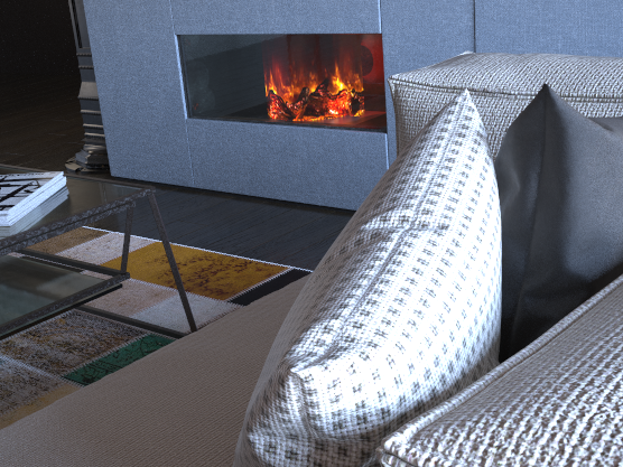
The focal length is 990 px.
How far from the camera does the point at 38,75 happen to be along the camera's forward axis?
7.19 m

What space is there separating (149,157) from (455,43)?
1.42m

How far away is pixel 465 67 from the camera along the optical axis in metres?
1.79

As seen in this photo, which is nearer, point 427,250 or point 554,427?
point 554,427

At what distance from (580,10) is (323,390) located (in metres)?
2.18

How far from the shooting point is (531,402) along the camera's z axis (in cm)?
60

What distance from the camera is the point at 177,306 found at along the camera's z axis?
258 cm

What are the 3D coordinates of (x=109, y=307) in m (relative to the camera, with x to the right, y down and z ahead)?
(-0.54, 0.20, 2.62)

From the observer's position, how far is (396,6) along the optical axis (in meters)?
2.93

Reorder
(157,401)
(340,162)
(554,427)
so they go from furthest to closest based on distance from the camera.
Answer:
(340,162)
(157,401)
(554,427)

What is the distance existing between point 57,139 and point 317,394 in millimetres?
4494

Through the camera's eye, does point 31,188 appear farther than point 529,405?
Yes

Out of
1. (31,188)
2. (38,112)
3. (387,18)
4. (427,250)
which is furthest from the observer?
(38,112)

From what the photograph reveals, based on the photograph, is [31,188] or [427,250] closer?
[427,250]

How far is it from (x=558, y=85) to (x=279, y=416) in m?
1.14

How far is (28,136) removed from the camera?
5.05 metres

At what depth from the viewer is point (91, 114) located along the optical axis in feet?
13.8

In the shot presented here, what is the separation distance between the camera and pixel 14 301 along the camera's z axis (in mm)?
2178

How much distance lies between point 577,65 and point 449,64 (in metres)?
0.25

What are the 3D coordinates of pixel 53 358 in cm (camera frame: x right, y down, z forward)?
(-62, 30, 232)

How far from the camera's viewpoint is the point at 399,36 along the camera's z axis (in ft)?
9.68

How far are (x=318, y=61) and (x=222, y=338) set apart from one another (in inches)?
74.5

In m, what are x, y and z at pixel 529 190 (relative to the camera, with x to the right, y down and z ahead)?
(0.20, -0.04, 0.92)
